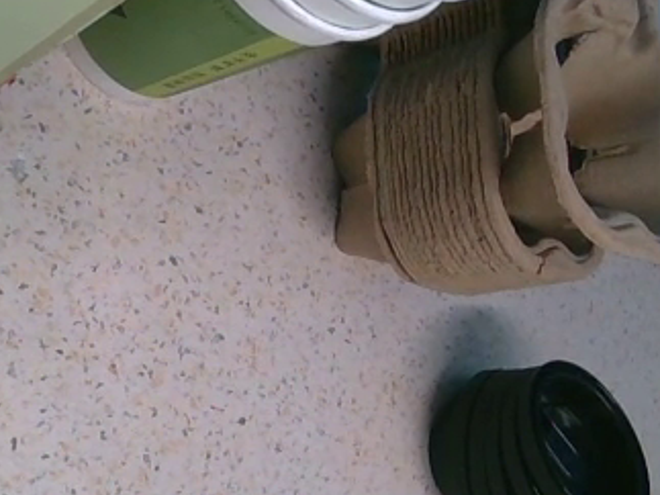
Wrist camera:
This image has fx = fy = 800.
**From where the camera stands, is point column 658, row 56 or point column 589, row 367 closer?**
point column 658, row 56

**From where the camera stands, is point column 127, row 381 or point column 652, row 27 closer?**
point column 127, row 381

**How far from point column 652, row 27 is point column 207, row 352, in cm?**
23.0

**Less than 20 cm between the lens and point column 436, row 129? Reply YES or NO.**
NO.

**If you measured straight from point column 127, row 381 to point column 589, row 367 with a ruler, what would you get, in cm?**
38.8

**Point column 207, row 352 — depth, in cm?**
32.3

